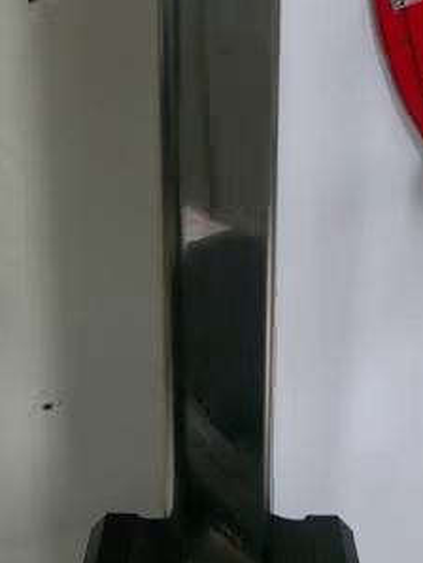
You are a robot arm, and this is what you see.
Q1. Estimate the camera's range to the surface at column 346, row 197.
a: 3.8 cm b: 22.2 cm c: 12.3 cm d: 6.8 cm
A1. c: 12.3 cm

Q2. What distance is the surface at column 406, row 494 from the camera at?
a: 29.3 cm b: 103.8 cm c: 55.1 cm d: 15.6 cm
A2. d: 15.6 cm

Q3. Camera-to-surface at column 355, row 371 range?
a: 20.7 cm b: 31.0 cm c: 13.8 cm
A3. c: 13.8 cm

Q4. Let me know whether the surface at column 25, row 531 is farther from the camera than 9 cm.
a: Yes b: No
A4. a: Yes

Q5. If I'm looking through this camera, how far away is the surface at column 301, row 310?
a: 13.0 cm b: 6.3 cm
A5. a: 13.0 cm

